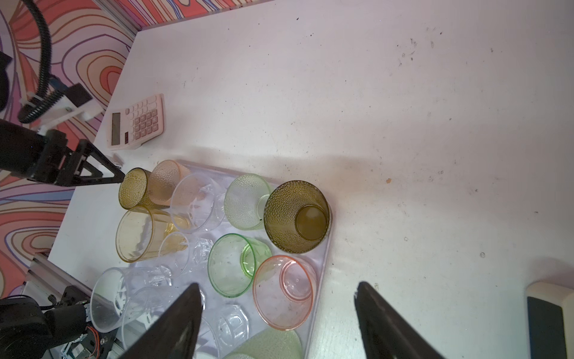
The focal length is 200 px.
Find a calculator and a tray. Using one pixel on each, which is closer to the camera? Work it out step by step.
Calculator: pixel (136, 124), depth: about 51.2 cm
Tray: pixel (224, 177), depth: about 39.0 cm
Depths: 39.0 < 51.2
Closer: tray
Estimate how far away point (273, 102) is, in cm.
40.1
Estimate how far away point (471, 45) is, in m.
0.296
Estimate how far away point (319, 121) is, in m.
0.355
